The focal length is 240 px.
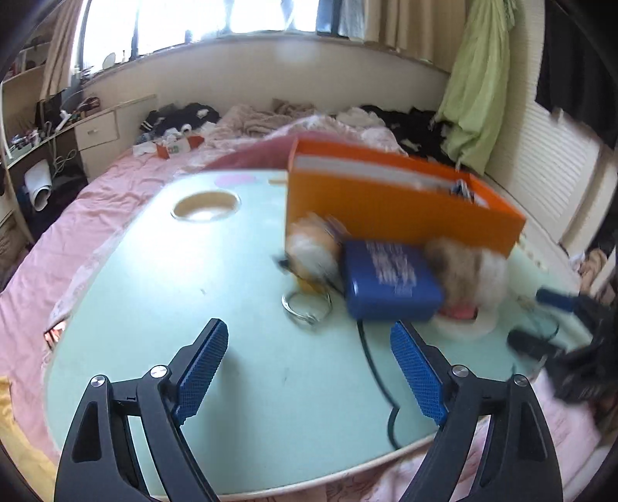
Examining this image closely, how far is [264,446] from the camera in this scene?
9.3cm

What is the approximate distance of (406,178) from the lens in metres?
0.26

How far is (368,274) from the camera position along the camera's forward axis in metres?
0.15

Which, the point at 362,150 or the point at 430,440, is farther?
the point at 362,150

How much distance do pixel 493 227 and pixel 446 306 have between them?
90 mm

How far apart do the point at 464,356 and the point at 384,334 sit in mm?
67

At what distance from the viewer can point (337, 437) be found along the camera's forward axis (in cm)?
10.0

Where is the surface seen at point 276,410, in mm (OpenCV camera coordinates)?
(-16, 79, 109)

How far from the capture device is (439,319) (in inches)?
6.34

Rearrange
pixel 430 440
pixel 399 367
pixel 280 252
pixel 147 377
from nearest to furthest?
pixel 147 377 → pixel 430 440 → pixel 399 367 → pixel 280 252

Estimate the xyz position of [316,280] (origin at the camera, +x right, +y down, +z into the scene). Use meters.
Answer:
(0.008, 0.012, 0.168)

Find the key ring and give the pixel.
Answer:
(306, 304)

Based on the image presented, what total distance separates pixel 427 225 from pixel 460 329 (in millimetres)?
88

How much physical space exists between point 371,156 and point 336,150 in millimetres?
43

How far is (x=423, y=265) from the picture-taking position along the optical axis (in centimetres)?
16.3

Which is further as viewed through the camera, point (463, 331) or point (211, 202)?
point (211, 202)

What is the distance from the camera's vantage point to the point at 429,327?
155 millimetres

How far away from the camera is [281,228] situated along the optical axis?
23.5 centimetres
